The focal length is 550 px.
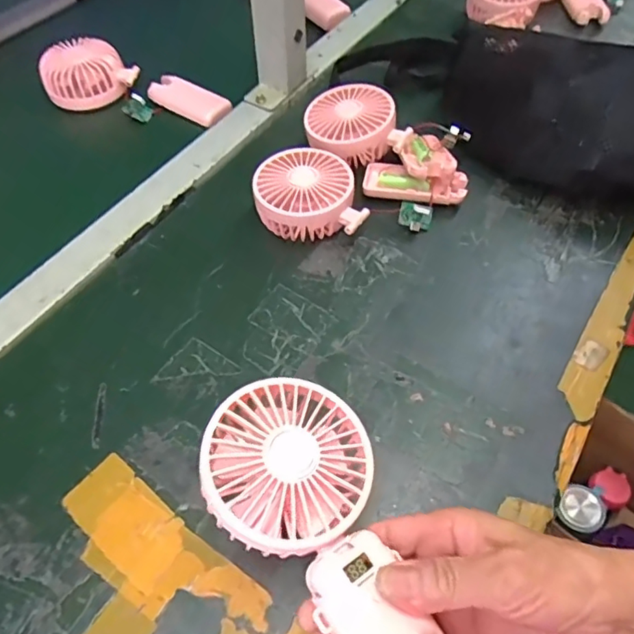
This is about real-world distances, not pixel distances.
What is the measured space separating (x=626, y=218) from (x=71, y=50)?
587 mm

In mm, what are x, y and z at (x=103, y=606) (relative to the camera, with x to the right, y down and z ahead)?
(-126, 171, 323)

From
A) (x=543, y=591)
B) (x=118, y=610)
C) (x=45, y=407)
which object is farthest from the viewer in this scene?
(x=45, y=407)

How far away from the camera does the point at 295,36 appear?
0.562m

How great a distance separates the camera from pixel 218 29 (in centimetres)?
74.9

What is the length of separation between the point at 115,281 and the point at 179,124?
227 mm

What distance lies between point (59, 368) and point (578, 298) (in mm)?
414

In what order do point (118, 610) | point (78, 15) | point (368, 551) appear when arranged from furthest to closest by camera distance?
point (78, 15), point (118, 610), point (368, 551)

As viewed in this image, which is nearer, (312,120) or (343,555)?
(343,555)

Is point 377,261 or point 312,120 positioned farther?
point 312,120

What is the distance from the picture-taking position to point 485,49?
0.539 m

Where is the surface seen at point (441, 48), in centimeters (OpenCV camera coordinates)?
(14.2, -30.4, 61.9)

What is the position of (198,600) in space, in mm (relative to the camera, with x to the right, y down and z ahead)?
(-70, 168, 324)

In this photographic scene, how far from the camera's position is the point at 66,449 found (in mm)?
382

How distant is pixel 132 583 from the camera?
1.083 feet

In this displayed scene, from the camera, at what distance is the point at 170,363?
1.377 ft

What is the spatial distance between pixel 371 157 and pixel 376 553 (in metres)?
0.381

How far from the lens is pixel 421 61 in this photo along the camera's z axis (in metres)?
0.623

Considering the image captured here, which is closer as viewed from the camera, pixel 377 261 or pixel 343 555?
pixel 343 555

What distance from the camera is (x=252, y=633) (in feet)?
1.027

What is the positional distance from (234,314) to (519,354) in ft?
0.737

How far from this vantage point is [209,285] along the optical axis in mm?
466

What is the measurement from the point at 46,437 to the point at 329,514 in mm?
231
